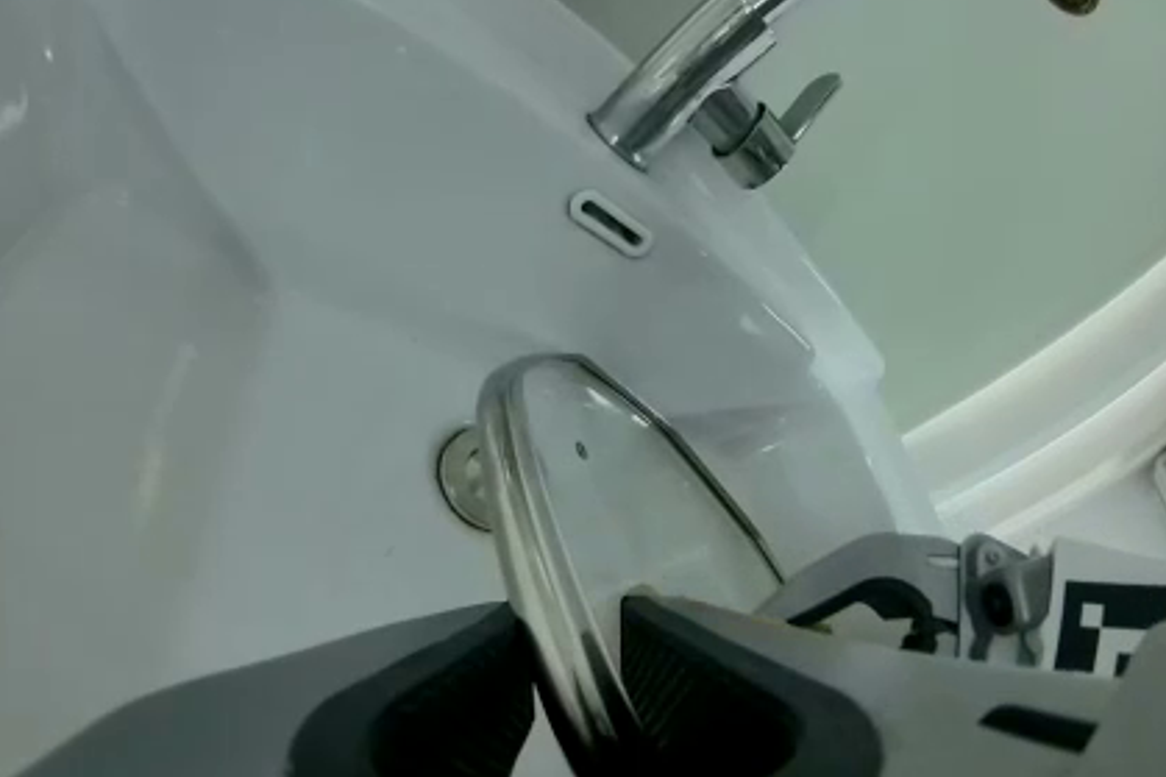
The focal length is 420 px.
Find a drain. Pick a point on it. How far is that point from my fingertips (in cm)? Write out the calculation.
Where the fingertips would meet: at (601, 591), depth ≈ 11.0 cm
Drain: at (457, 463), depth ≈ 22.0 cm
Ahead = object depth - fingertip depth = 22.0 - 11.0 = 11.0 cm
Right of the fingertips ≈ -7.0 cm
Down from the fingertips ≈ -1.8 cm
Distance = √(ahead² + right² + down²) = √(11.0² + (-7.0)² + (-1.8)²) = 13.2 cm
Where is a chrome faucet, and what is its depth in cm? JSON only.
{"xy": [688, 82], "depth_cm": 19.2}
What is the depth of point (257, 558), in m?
0.133
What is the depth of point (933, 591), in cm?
14.3
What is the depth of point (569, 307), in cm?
24.3
